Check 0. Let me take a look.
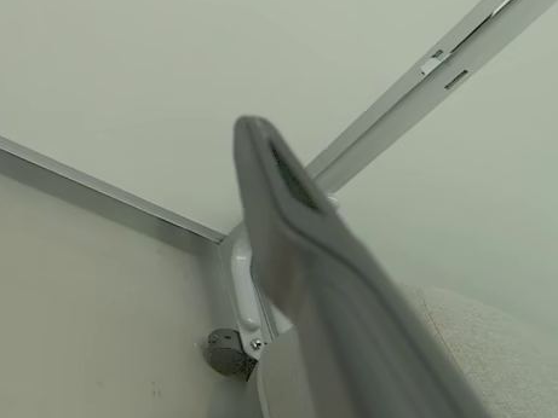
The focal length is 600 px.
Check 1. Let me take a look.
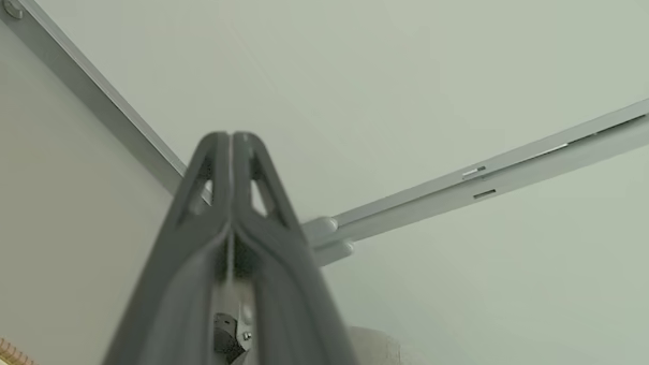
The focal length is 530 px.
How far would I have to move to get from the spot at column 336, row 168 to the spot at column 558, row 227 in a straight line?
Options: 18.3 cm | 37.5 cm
37.5 cm
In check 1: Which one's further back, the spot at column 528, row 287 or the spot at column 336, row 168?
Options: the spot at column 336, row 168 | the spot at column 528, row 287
the spot at column 528, row 287
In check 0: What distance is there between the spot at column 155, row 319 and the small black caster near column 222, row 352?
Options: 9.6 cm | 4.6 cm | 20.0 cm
9.6 cm
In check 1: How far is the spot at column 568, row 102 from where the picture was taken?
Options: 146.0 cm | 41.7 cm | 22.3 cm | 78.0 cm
78.0 cm
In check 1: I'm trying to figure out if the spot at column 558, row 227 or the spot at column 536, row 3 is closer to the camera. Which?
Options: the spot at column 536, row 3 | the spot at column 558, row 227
the spot at column 536, row 3
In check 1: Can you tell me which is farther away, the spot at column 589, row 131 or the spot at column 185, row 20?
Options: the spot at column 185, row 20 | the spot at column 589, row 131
the spot at column 589, row 131
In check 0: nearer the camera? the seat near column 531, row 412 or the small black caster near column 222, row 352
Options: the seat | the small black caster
the seat
